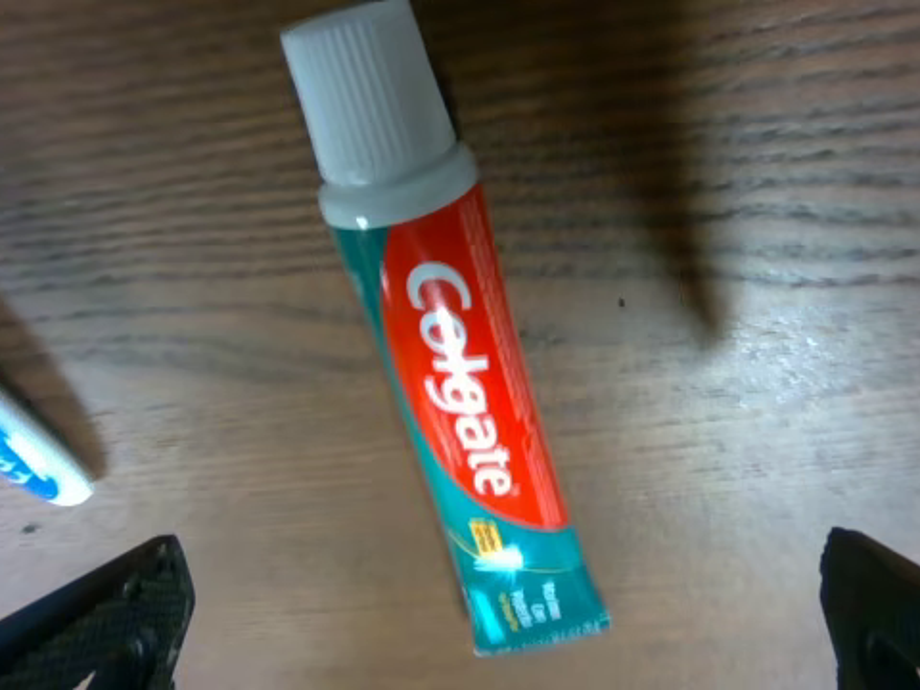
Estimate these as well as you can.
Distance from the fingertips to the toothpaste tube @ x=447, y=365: 1.3 in.
